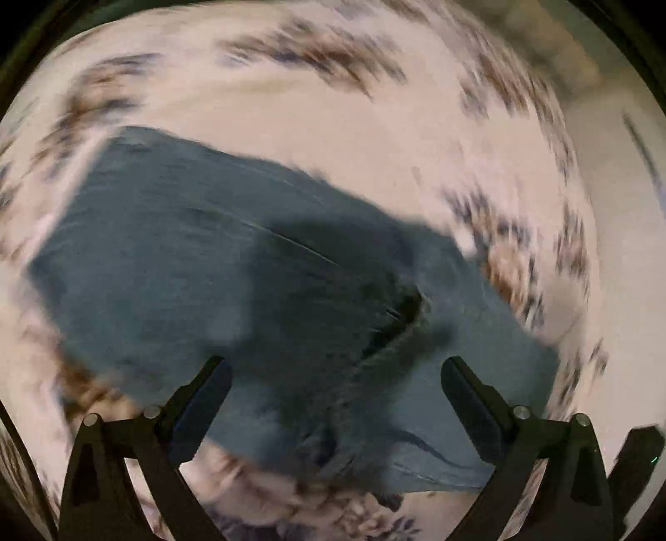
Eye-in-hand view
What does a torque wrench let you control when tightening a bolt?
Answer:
It lets you control how much torque is applied to the bolt.
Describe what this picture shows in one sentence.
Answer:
A blue-grey piece of fabric, possibly a folded garment, lies on a pale floral cloth, with two dark gripper fingers reaching in from the bottom of the view.
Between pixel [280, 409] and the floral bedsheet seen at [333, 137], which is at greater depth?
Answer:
the floral bedsheet seen at [333, 137]
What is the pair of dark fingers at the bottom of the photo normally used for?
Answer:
They are used for grasping and holding objects.
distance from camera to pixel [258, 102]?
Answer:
211 millimetres
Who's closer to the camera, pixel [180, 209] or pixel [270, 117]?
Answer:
pixel [180, 209]
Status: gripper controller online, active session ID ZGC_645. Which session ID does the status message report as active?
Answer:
ZGC_645
